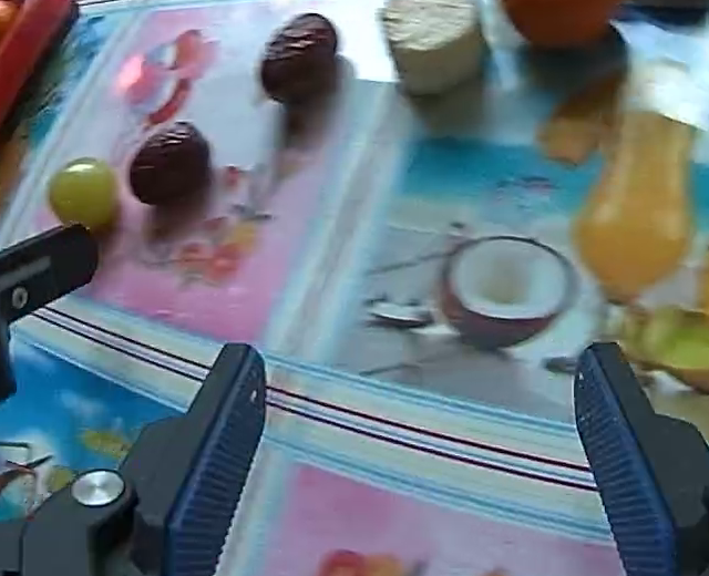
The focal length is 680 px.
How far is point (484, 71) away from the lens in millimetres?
189

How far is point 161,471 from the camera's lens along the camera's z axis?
87 mm

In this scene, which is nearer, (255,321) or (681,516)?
(681,516)

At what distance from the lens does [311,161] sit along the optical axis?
0.654ft

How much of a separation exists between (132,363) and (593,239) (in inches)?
5.24

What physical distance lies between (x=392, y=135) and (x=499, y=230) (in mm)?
46

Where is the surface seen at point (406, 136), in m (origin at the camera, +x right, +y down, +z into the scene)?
(0.014, -0.043, 0.190)

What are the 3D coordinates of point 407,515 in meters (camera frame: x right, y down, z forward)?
(0.011, 0.051, 0.147)

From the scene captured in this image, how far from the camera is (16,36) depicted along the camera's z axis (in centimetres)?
26.4

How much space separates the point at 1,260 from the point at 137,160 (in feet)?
0.200

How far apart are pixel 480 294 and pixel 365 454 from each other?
0.047 metres

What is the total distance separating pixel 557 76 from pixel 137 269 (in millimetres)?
140

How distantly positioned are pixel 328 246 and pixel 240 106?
0.226 ft

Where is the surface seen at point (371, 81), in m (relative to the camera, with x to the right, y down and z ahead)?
(0.005, -0.063, 0.204)

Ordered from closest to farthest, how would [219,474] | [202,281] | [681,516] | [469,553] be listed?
[681,516]
[219,474]
[469,553]
[202,281]

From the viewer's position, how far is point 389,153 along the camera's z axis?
19.0 cm

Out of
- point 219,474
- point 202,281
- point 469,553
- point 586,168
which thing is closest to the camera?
point 219,474

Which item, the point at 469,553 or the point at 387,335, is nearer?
the point at 469,553

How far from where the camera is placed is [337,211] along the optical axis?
188 mm

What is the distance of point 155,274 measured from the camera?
20.5 cm

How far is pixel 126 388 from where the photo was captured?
192 millimetres

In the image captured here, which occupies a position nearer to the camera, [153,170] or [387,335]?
[387,335]

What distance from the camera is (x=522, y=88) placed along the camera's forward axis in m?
0.182
